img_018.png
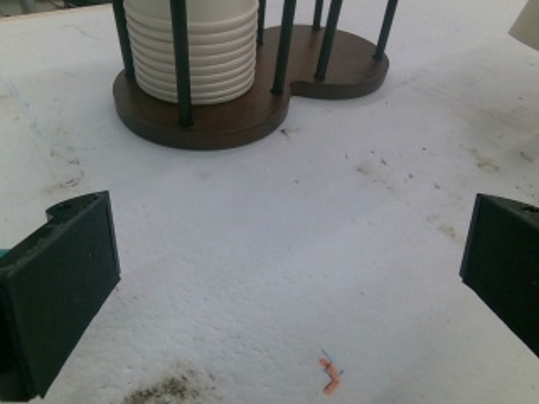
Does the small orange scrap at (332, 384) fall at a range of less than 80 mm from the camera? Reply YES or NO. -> NO.
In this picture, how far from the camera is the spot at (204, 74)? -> I'd estimate 193 mm.
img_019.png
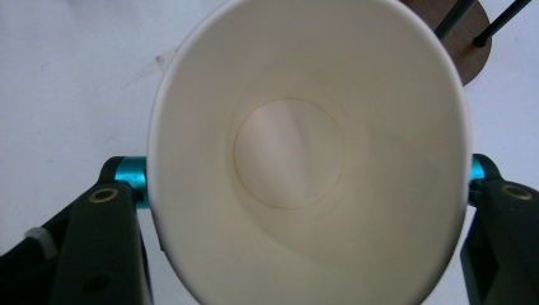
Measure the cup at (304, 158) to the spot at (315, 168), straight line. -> About 6 mm apart.
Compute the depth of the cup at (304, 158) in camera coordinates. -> Looks like 111 mm.
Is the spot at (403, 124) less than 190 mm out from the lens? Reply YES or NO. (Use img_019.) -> YES.
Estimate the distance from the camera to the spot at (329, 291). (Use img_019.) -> About 76 mm from the camera.
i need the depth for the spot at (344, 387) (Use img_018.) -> Its depth is about 115 mm.
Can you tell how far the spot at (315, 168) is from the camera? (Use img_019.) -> Depth: 111 mm.
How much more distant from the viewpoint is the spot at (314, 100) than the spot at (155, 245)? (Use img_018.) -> Approximately 98 mm.
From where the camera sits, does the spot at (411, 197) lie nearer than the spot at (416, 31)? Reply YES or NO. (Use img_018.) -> YES.
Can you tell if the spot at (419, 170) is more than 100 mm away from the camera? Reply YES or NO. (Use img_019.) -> NO.
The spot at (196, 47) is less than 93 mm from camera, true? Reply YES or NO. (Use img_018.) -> NO.
